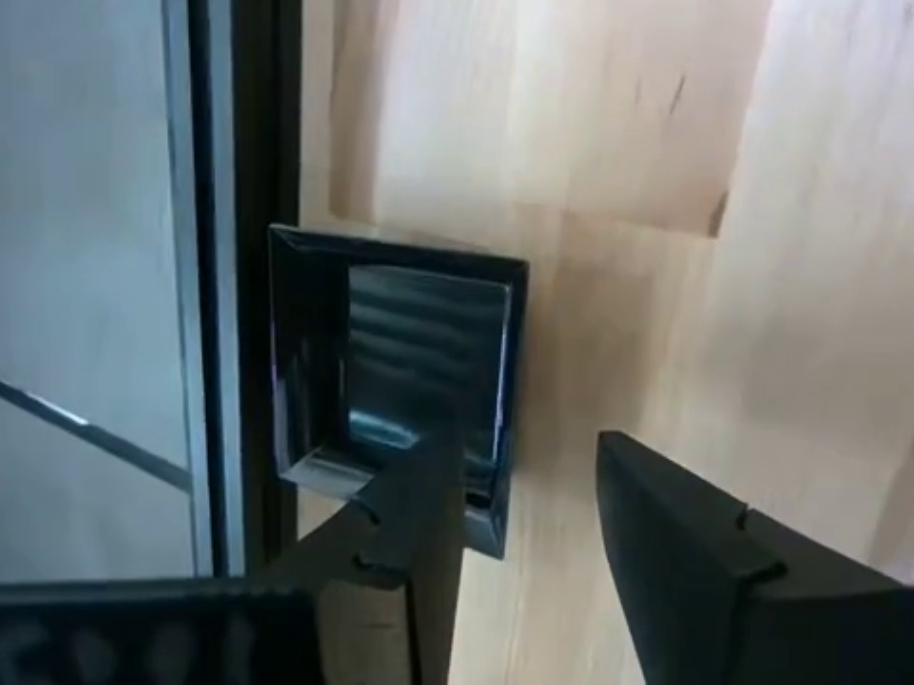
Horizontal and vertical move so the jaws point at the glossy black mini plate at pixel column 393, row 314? left by 2.8 centimeters and up by 1.7 centimeters
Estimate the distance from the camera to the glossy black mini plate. 13.2 centimeters
